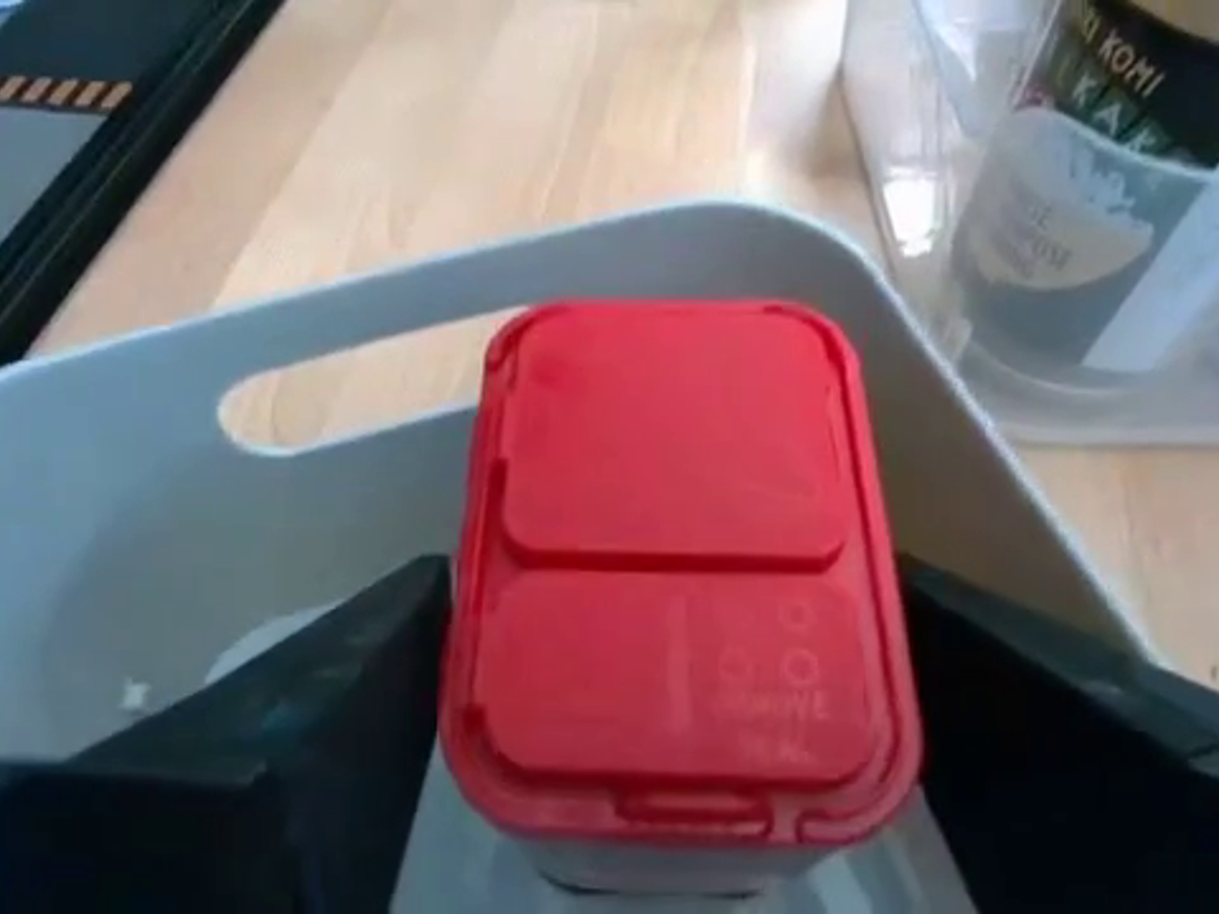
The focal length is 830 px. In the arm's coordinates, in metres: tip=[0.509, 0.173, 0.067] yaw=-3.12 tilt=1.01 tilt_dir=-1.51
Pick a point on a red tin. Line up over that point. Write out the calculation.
Red tin: pixel (674, 597)
Going straight down, the gripper lands at: (658, 598)
Error right in the picture ≈ 0.000 m
Error up in the picture ≈ -0.012 m
Picture right, in the arm's axes = (cos(yaw), sin(yaw)) = (cos(-3.12), sin(-3.12)) = (-1.000, -0.022)
Picture up, in the arm's axes = (-sin(yaw), cos(yaw)) = (0.022, -1.000)
Move = error right × picture right + error up × picture up = 0.000 × (-1.000, -0.022) + (-0.012) × (0.022, -1.000) = (0.000, 0.012) m
New position = tip + move = (0.509, 0.173) + (0.000, 0.012) = (0.509, 0.185) m
Distance to move = √(0.000² + 0.012²) = 0.012 m
Lined up already (within 0.02 m)? 0.012 < 0.02, so yes
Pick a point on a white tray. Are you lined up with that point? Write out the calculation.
White tray: pixel (24, 483)
Going straight down, the gripper lands at: (658, 598)
Error right in the picture ≈ -0.091 m
Error up in the picture ≈ 0.018 m
Picture right, in the arm's axes = (cos(yaw), sin(yaw)) = (cos(-3.12), sin(-3.12)) = (-1.000, -0.022)
Picture up, in the arm's axes = (-sin(yaw), cos(yaw)) = (0.022, -1.000)
Move = error right × picture right + error up × picture up = -0.091 × (-1.000, -0.022) + 0.018 × (0.022, -1.000) = (0.091, -0.016) m
New position = tip + move = (0.509, 0.173) + (0.091, -0.016) = (0.600, 0.157) m
Distance to move = √(0.091² + (-0.016)²) = 0.092 m
Lined up (within 0.02 m)? 0.092 ≥ 0.02, so no
